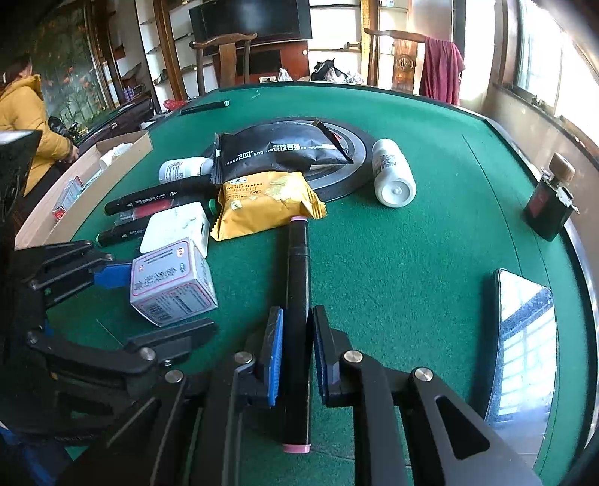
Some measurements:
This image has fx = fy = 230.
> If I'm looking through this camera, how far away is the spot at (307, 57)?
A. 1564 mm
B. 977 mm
A
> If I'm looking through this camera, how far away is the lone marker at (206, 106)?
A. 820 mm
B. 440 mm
B
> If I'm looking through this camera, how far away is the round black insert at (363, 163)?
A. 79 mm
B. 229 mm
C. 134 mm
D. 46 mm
B
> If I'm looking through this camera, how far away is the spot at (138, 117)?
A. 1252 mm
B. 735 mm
A
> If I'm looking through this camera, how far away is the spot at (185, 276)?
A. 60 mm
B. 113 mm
B
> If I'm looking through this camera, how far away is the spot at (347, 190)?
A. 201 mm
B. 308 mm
A
